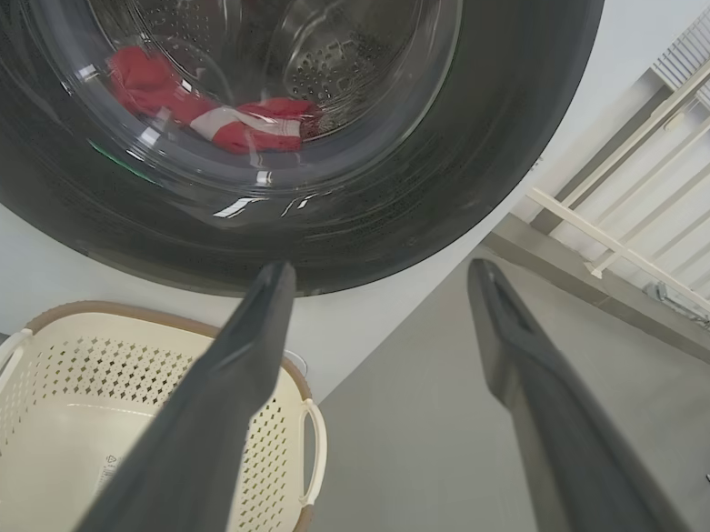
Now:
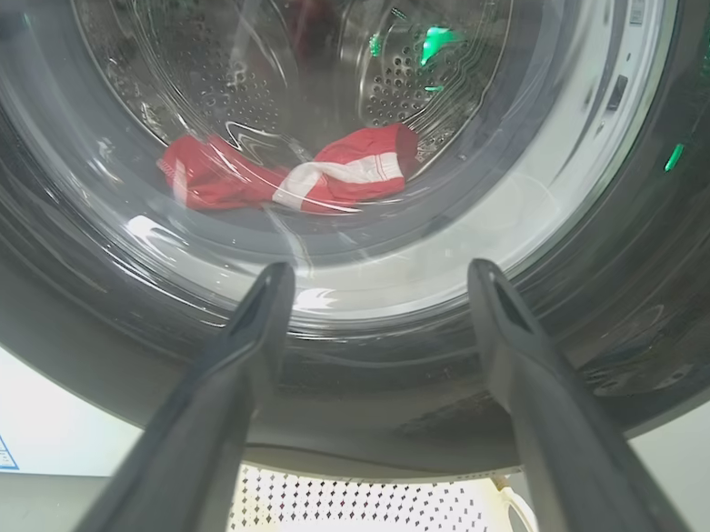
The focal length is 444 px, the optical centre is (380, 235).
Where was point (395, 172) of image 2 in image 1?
[295, 133]
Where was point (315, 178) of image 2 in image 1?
[231, 120]
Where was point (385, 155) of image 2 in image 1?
[291, 121]
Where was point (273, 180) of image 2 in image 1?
[197, 108]
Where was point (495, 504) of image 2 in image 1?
[295, 406]
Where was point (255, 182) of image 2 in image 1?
[182, 104]
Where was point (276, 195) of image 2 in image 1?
[196, 121]
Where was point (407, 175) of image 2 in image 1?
[304, 137]
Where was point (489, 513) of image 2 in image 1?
[289, 412]
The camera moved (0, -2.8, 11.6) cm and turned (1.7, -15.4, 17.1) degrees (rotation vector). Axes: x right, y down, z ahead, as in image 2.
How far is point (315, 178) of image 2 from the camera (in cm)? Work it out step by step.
In image 1: (231, 120)
Lens distortion: small
With the camera's turn undone = (231, 120) rotated by (-1.7, 15.4, -17.1) degrees = (331, 169)
Parallax in x = 331 − 315 = 16 px
Pixels from centre = 331 − 380 = -49 px
Depth = (focal length × move right − pixels from centre × move ahead) ÷ parallax = (444 × 0 − (-49) × 11.6) ÷ 16 = (0 − (-568.4)) ÷ 16 = 568.4 ÷ 16 = 35.5 cm
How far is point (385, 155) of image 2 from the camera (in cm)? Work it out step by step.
In image 1: (291, 121)
Lens distortion: small
With the camera's turn undone = (291, 121) rotated by (-1.7, 15.4, -17.1) degrees = (383, 150)
Parallax in y = 150 − 155 = -5 px, too small to triangulate
Estimated depth ≈ 35.1 cm
